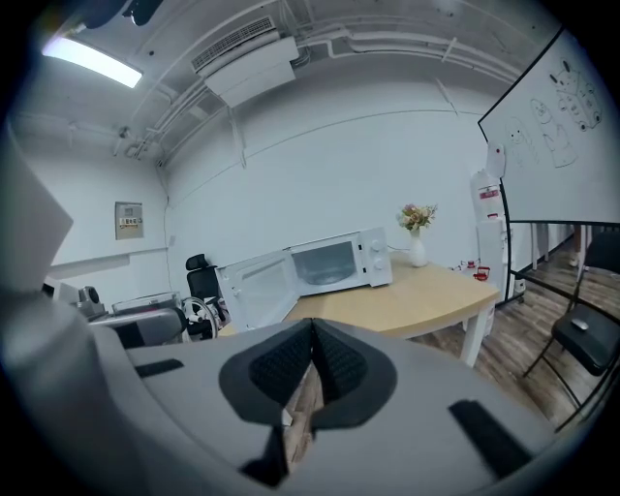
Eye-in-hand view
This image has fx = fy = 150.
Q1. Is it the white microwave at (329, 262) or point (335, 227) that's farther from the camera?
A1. point (335, 227)

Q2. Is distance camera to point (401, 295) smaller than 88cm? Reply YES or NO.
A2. YES

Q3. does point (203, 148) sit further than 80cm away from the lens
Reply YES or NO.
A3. YES

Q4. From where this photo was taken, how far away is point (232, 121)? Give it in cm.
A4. 146.5

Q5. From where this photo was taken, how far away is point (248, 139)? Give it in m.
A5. 1.525

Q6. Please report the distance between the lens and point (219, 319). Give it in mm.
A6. 1443

